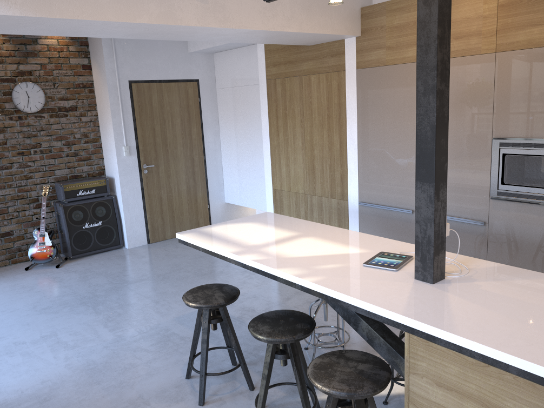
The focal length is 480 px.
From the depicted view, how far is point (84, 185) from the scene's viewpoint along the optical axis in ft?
19.6

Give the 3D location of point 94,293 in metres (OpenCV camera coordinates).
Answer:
(-1.77, 0.89, 4.78)

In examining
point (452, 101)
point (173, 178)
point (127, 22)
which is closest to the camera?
point (127, 22)

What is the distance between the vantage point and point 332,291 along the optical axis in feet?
7.12

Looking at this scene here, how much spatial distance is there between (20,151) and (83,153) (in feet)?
2.38

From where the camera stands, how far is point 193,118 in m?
6.60

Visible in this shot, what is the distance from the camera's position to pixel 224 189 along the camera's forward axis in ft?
23.2

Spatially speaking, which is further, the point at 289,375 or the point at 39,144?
the point at 39,144

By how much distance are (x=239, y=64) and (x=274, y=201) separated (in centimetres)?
209

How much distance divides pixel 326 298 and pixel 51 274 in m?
4.24

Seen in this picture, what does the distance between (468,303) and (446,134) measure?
721 millimetres

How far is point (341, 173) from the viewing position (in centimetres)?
443

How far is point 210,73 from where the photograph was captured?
669 cm

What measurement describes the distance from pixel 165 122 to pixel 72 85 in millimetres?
1211

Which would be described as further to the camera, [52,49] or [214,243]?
[52,49]

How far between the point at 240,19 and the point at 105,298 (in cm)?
292

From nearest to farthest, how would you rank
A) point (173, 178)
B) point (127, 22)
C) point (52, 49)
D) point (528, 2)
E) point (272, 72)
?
point (127, 22), point (528, 2), point (272, 72), point (52, 49), point (173, 178)

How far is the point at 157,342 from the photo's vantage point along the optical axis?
3686 millimetres

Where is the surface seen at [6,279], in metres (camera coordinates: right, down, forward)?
(-2.96, 0.84, 5.33)

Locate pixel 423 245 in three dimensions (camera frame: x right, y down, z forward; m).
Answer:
(0.69, 0.19, 2.18)

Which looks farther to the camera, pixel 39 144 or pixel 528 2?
pixel 39 144

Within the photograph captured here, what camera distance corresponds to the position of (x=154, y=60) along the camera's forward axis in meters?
6.16

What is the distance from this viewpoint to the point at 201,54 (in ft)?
21.6
